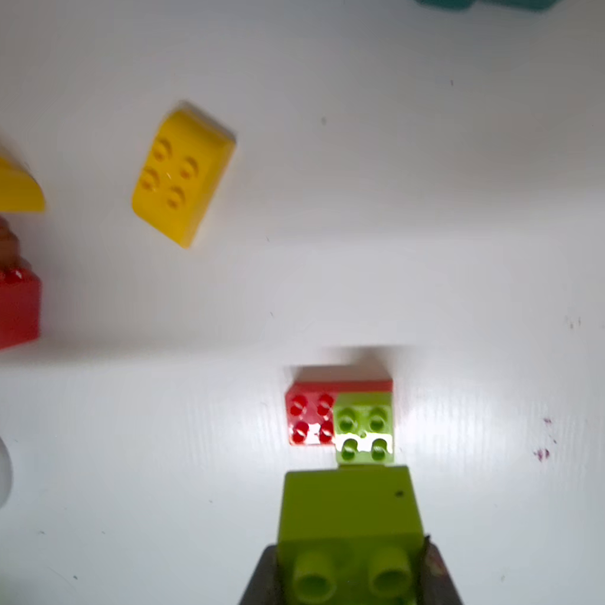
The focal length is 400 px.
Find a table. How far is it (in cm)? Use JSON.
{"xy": [571, 185], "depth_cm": 21.1}
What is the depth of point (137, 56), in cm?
22.0
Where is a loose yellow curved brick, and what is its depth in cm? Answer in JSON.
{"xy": [182, 175], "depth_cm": 21.0}
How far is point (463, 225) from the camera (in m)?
0.22
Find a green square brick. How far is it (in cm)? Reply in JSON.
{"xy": [350, 509], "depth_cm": 8.9}
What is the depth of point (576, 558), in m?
0.26
